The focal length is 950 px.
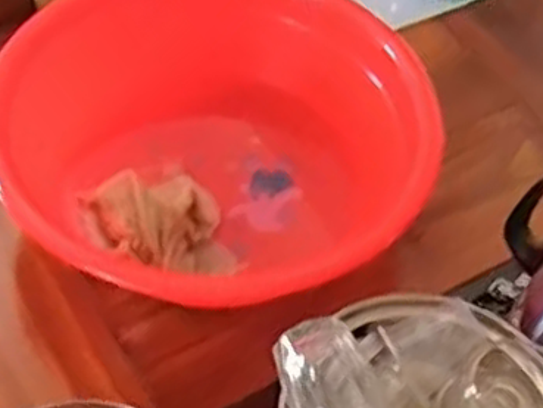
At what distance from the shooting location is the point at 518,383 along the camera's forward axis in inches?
20.89

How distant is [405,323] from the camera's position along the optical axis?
55.3 centimetres

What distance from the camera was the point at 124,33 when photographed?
70.4cm

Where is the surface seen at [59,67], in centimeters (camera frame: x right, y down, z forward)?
(-15.2, -9.8, 68.5)

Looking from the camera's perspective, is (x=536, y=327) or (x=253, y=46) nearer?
(x=536, y=327)

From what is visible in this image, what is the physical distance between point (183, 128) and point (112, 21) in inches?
4.72

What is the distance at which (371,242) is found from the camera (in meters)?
0.585

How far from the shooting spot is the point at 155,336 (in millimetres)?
642

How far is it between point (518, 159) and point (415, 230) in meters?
0.115

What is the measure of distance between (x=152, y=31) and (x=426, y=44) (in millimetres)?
261

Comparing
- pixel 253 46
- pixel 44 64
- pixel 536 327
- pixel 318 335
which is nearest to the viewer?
pixel 318 335

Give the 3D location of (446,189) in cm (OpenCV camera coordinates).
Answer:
(14.0, -1.2, 75.2)

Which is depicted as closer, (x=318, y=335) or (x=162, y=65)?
(x=318, y=335)

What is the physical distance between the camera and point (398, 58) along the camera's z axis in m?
0.656

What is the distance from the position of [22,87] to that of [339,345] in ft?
1.012

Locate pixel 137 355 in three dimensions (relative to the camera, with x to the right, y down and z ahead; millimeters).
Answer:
(-90, 102, 635)

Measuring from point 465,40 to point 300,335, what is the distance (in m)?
0.449

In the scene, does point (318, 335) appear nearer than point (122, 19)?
Yes

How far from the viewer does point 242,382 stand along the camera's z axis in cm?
61.0

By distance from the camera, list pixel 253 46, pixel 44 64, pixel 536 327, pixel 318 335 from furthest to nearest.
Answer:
pixel 253 46, pixel 44 64, pixel 536 327, pixel 318 335

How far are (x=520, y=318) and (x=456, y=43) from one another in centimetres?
32.2

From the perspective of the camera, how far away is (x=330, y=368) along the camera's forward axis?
51.2 centimetres

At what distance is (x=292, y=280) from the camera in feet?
1.924
